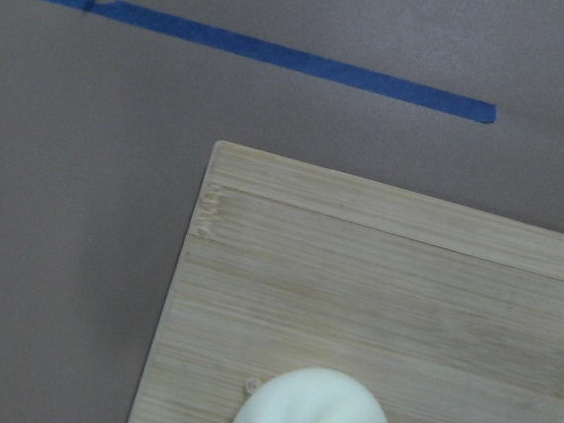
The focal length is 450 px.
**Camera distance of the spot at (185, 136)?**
0.205 m.

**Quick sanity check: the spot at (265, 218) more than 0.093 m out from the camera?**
Yes.

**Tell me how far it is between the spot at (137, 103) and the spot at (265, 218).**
0.080 m.

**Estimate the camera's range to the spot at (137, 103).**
0.207 m.

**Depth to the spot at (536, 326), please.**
0.183 m.

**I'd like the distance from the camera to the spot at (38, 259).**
0.198 m.

